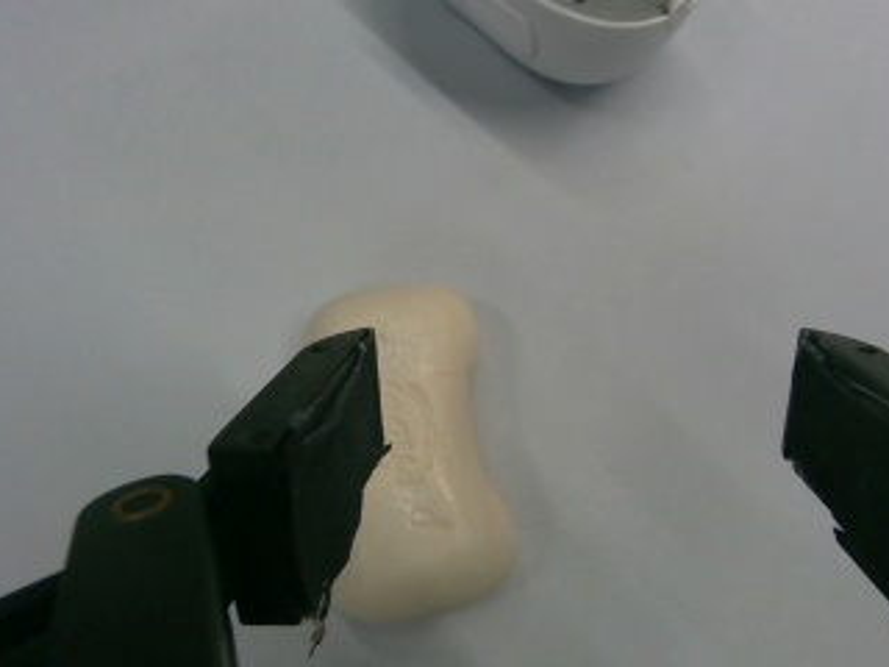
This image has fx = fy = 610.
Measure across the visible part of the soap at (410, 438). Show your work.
True span ~ 9.0 cm
Opposite edges: (394, 286), (429, 615)
Span in pixels = sqrt((429 - 394)**2 + (615 - 286)**2) = 331 px
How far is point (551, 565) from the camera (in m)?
0.18
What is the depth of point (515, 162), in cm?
22.7
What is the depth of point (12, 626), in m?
0.06
